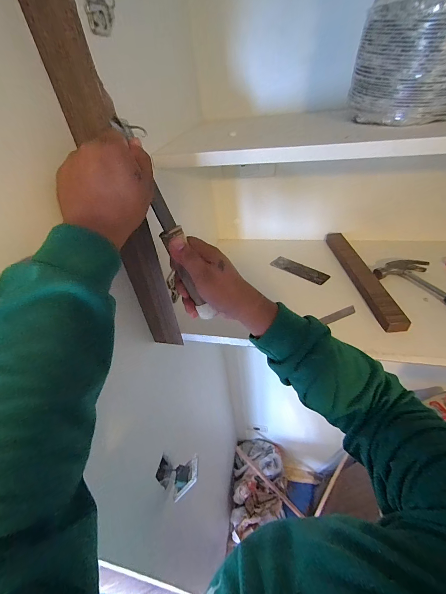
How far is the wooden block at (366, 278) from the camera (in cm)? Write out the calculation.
Edges: (327, 234), (402, 331)
Actual size across the view ≈ 25.0 cm
Size in pixels = √((402 - 327)² + (331 - 234)²) = 123 px
Focal length ≈ 270 px
Distance from the camera = focal length × actual size / size in pixels = 270 × 25.0 / 123 = 54.9 cm
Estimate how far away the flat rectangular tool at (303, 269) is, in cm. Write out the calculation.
Edges: (273, 260), (327, 281)
Actual size across the view ≈ 12.7 cm
Size in pixels = √((327 - 273)² + (281 - 260)²) = 58 px
Distance from the camera = focal length × actual size / size in pixels = 270 × 12.7 / 58 = 59.1 cm
